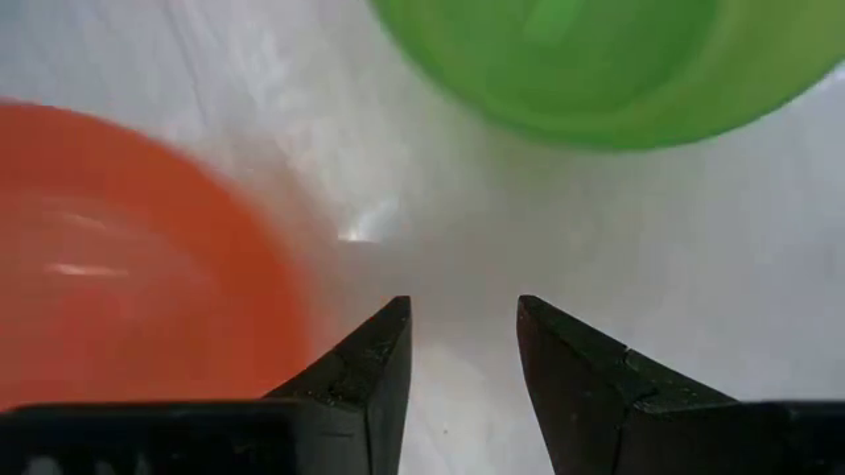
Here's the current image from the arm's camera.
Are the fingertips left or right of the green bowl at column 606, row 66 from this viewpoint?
Left
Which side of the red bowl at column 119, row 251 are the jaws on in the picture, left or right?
Right
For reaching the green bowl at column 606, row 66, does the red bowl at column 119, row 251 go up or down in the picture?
Up
